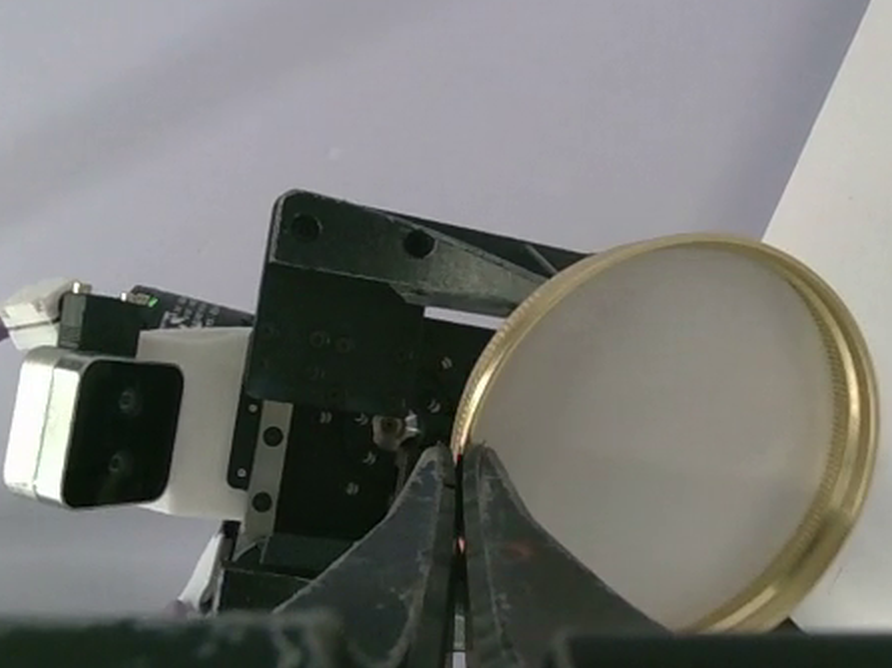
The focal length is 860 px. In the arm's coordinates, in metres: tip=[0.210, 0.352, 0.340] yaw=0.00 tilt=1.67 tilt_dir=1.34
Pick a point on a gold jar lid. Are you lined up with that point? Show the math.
Gold jar lid: at (671, 387)
Spot straight below the gripper: (601, 502)
Error right in the image ≈ 0.019 m
Error up in the image ≈ 0.014 m
Image right, in the arm's axes = (cos(yaw), sin(yaw)) = (cos(0.00), sin(0.00)) = (1.000, 0.000)
Image up, in the arm's axes = (-sin(yaw), cos(yaw)) = (0.000, 1.000)
Move = error right × image right + error up × image up = 0.019 × (1.000, 0.000) + 0.014 × (0.000, 1.000) = (0.019, 0.014) m
New position = tip + move = (0.210, 0.352) + (0.019, 0.014) = (0.229, 0.366) m
Length of the move = √(0.019² + 0.014²) = 0.024 m
Lined up (within 0.02 m)? 0.024 ≥ 0.02, so no
